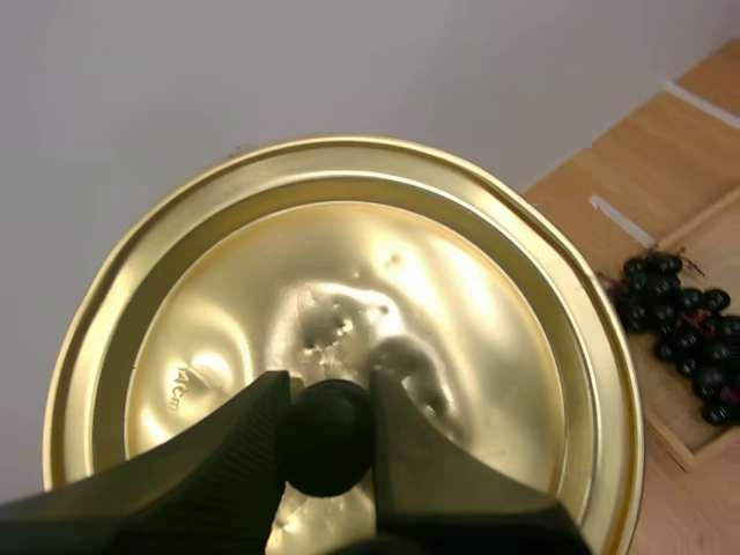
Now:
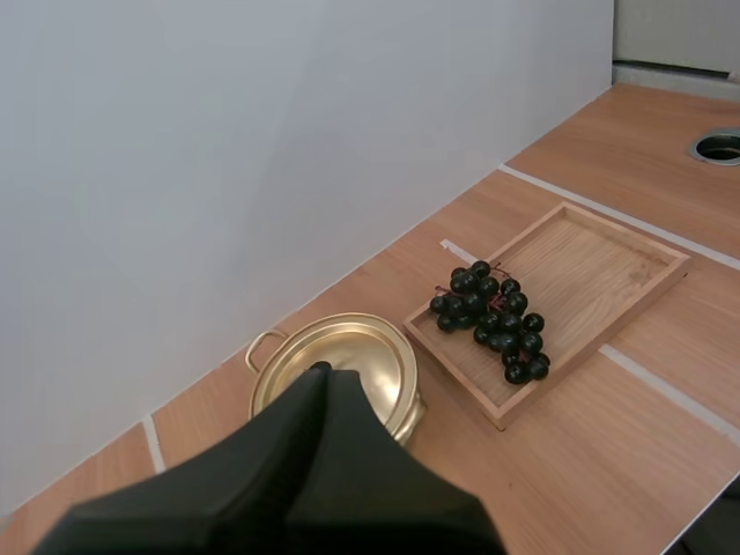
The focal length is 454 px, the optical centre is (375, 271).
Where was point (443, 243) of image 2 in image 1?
[592, 200]
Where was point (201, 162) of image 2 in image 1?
[323, 131]
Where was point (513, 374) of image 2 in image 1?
[716, 415]
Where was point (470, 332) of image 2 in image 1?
[644, 340]
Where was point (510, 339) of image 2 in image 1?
[719, 375]
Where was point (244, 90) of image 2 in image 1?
[388, 24]
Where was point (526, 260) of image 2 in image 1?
[718, 242]
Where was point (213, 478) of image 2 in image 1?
on the gripper
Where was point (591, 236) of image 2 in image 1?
out of view
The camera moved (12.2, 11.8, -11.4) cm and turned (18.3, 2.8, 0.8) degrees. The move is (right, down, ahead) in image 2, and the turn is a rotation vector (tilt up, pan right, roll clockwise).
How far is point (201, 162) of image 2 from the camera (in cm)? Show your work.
Match in image 1: (323, 131)
Lens distortion: small
Corrected for the turn = (323, 131) rotated by (-18.3, -2.8, -0.8) degrees = (302, 281)
Shift in y = 281 - 162 = 119 px
Pixels from centre = 281 - 271 = 10 px
Depth = (focal length * move down - pixels from centre * move ahead) / shift = (454 * 11.8 - 10 * (-11.4)) / 119 = (5357.2 - (-114)) / 119 = 5471.2 / 119 = 46.0 cm
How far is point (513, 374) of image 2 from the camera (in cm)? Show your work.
Match in image 1: (716, 415)
Lens distortion: small
Corrected for the turn = (716, 415) rotated by (-18.3, -2.8, -0.8) degrees = (739, 584)
Shift in x = 739 - 513 = 226 px
Pixels from centre = 739 - 375 = 364 px
Depth = (focal length * move right - pixels from centre * move ahead) / shift = (454 * 12.2 - 364 * (-11.4)) / 226 = (5538.8 - (-4149.6)) / 226 = 9688.4 / 226 = 42.9 cm
